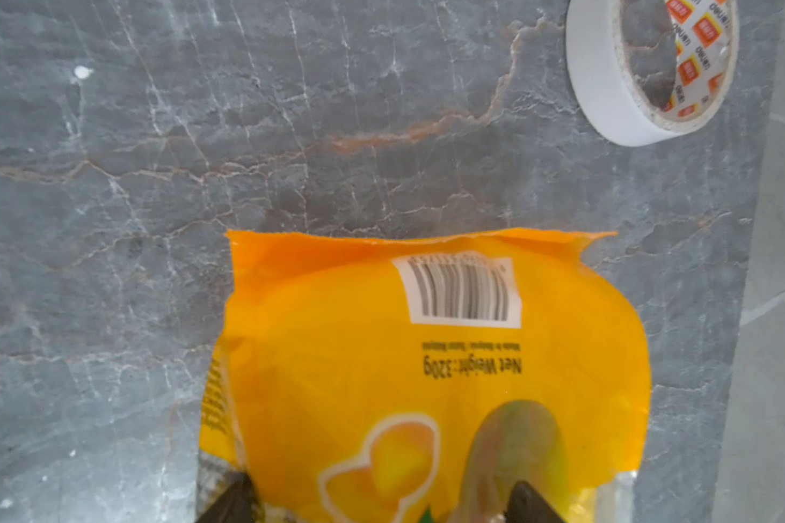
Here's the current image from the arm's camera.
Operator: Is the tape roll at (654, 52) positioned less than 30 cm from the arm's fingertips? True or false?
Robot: True.
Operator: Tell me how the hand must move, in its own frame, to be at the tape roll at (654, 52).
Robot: Right: 15.2 cm / up: 10.8 cm / forward: 16.9 cm.
